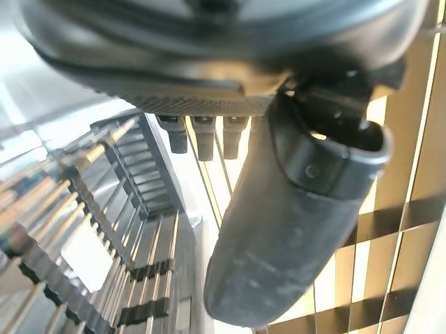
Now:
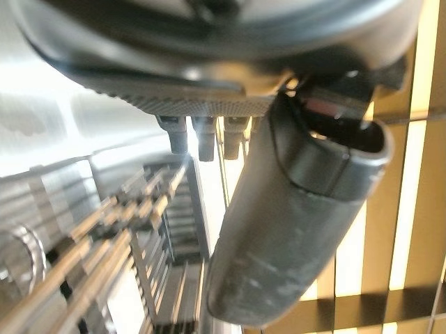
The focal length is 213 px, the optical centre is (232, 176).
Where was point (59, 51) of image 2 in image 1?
on the gripper
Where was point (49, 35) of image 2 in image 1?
on the gripper
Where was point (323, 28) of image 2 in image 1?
on the gripper
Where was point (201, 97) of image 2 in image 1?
on the gripper
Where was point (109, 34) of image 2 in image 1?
on the gripper
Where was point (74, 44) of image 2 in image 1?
on the gripper
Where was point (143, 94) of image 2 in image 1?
on the gripper
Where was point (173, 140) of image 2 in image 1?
on the gripper
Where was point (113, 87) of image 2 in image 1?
on the gripper
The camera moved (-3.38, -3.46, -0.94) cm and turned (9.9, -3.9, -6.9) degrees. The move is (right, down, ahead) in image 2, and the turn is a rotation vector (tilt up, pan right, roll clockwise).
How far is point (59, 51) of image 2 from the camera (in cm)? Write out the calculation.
Match in image 1: it moves with the camera, so can't triangulate
Depth: about 4.8 cm
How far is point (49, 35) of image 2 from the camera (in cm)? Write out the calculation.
Match in image 1: it moves with the camera, so can't triangulate
Depth: about 4.4 cm
